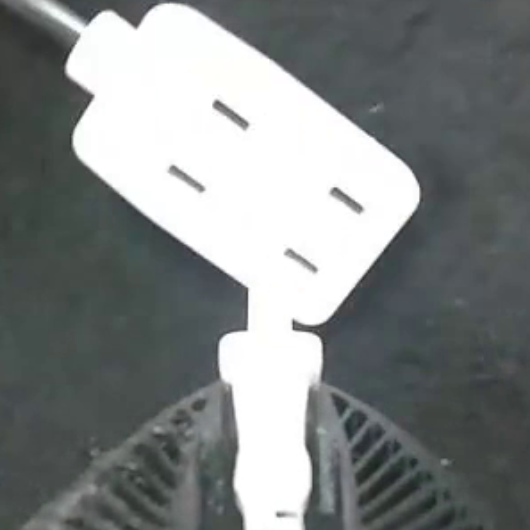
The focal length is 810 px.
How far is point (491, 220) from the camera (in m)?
0.141
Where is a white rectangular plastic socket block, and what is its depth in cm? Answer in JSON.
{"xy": [202, 132], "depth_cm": 13.0}
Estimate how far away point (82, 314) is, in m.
0.149
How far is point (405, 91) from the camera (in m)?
0.135
